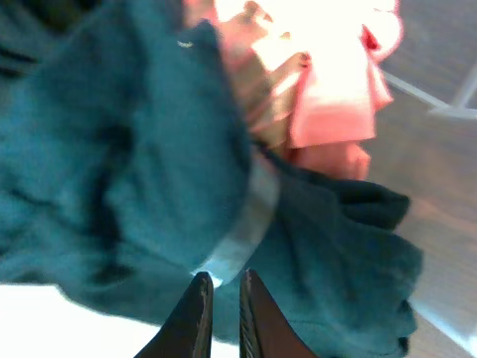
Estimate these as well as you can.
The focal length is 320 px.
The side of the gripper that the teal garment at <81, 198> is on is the left.
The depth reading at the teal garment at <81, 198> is 11.9 centimeters.
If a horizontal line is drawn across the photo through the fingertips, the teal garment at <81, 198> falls above it.
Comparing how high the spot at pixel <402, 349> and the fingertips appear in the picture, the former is lower.
